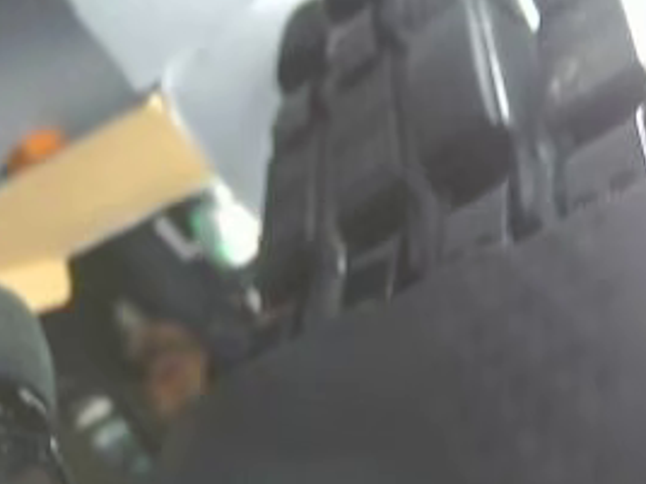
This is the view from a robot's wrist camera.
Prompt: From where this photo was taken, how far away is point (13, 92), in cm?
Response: approximately 53.5cm

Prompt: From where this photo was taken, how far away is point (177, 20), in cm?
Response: approximately 20.6cm

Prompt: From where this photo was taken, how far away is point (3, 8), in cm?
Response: approximately 44.0cm

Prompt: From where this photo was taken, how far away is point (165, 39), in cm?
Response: approximately 20.7cm

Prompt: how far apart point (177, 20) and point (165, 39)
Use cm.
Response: approximately 0.6cm

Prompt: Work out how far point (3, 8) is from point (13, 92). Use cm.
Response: approximately 10.4cm

